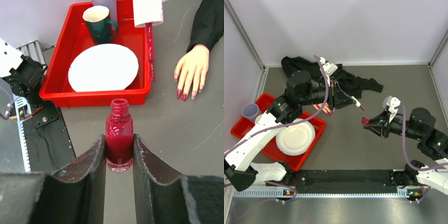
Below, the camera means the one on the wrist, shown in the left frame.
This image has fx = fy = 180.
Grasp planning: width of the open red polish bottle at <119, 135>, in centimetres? Looks like 1.9 cm.
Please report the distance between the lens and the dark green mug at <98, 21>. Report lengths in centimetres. 55.6 cm, roughly.
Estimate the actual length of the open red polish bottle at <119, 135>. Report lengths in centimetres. Around 5.5 cm, longest side.
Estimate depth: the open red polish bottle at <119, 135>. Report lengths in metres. That's 0.119 m.
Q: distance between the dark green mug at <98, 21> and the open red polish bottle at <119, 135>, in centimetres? ~53.4 cm
